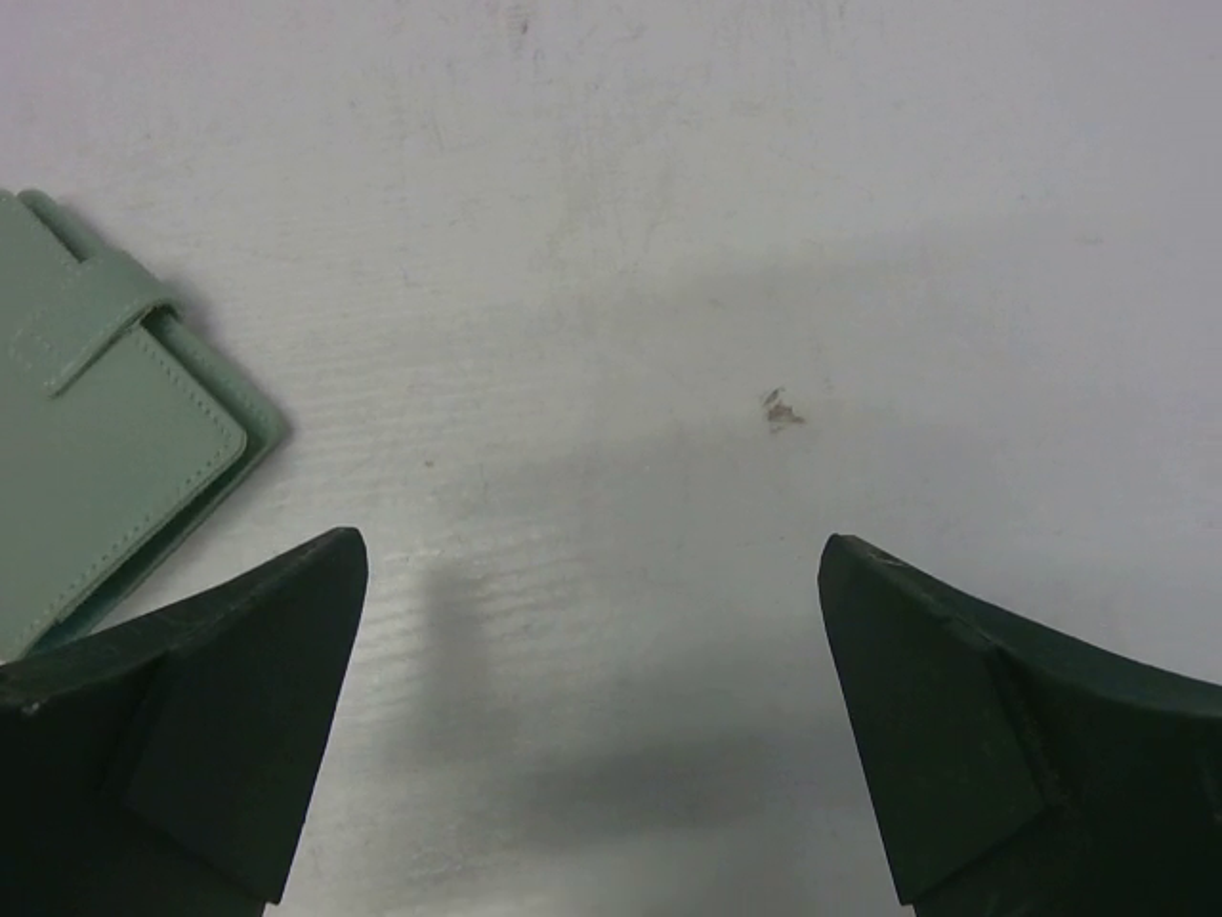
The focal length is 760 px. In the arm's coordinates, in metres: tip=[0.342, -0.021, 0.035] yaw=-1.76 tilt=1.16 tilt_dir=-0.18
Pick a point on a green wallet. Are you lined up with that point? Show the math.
Green wallet: pixel (134, 428)
Spot straight below the gripper: (597, 573)
Gap right in the image ≈ -0.110 m
Gap up in the image ≈ 0.031 m
Image right, in the arm's axes = (cos(yaw), sin(yaw)) = (cos(-1.76), sin(-1.76)) = (-0.188, -0.982)
Image up, in the arm's axes = (-sin(yaw), cos(yaw)) = (0.982, -0.188)
Move = gap right × image right + gap up × image up = -0.110 × (-0.188, -0.982) + 0.031 × (0.982, -0.188) = (0.051, 0.102) m
Goal = tip + move = (0.342, -0.021) + (0.051, 0.102) = (0.393, 0.081) m
Distance to move = √(0.051² + 0.102²) = 0.114 m
Lined up (within 0.02 m)? 0.114 ≥ 0.02, so no
